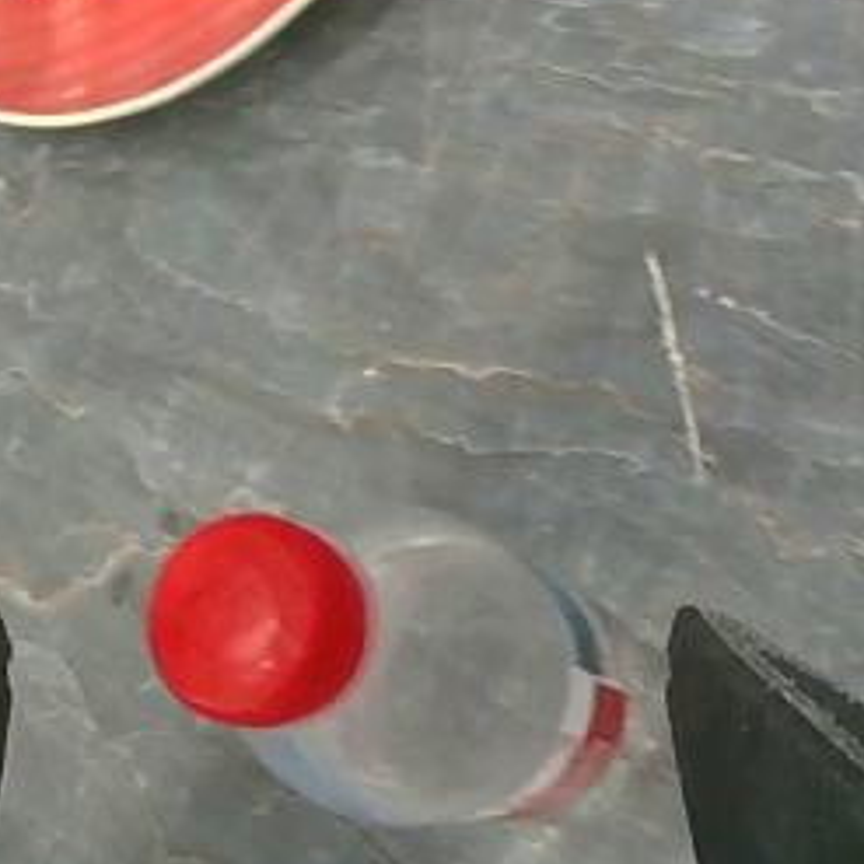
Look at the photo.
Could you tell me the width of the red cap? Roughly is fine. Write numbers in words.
Three centimetres.
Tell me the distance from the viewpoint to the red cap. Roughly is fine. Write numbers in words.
Twenty centimetres.
